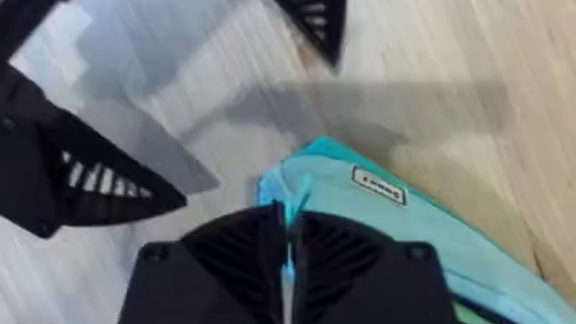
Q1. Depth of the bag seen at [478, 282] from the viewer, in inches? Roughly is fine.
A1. about 9 in

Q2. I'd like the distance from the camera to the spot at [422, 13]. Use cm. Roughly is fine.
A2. about 32 cm

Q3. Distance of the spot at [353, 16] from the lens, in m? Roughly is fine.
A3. about 0.32 m

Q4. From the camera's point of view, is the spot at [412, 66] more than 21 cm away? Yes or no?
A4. yes

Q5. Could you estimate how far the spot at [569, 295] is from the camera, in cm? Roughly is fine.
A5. about 34 cm

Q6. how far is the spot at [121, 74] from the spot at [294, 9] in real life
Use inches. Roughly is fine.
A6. about 6 in

